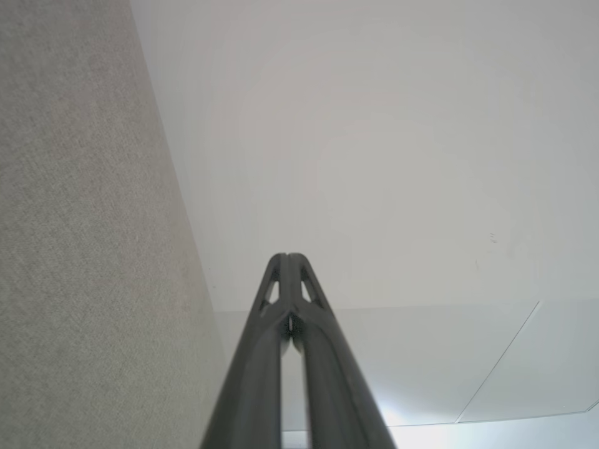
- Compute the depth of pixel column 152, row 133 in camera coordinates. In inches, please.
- 12.6 in.
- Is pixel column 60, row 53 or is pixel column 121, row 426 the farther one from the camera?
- Pixel column 121, row 426.
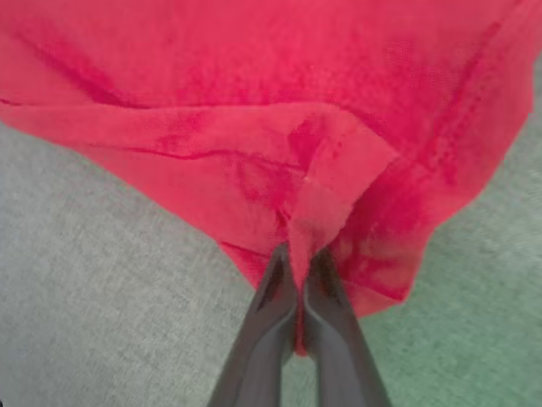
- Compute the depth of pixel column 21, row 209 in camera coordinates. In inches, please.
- 5.8 in.
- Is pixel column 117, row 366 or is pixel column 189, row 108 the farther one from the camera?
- Pixel column 117, row 366.
